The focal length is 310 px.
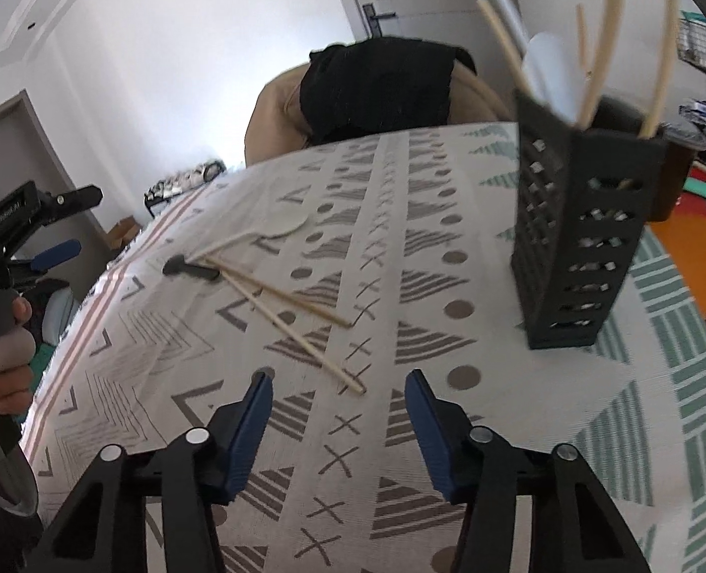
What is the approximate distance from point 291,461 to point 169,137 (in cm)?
218.8

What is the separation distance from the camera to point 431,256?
0.223 m

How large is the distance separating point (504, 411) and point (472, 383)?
0.078ft

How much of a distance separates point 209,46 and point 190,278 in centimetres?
173.9

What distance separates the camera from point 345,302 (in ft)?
0.699

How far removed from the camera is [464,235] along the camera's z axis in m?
0.229

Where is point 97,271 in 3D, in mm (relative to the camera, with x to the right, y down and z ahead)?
(-2195, -150, 2005)

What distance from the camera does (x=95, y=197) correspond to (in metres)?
0.160

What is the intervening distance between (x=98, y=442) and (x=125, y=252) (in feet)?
1.220

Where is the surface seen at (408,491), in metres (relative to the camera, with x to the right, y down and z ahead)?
(0.026, 0.092, 0.116)

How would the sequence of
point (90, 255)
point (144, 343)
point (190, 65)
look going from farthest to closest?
point (90, 255), point (190, 65), point (144, 343)

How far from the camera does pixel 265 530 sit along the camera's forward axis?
11.3cm

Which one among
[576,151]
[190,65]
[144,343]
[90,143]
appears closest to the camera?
[576,151]

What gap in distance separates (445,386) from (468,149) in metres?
0.307

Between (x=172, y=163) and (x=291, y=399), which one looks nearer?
(x=291, y=399)

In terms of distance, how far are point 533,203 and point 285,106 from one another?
548 millimetres

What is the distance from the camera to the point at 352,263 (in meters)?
0.239

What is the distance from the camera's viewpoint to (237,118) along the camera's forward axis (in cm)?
155.3

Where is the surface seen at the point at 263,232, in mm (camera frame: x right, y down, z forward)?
(-91, -56, 305)

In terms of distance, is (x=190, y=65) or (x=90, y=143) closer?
(x=190, y=65)

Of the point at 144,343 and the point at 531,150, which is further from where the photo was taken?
the point at 144,343

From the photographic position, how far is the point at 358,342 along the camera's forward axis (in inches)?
7.31

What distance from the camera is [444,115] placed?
0.459 metres
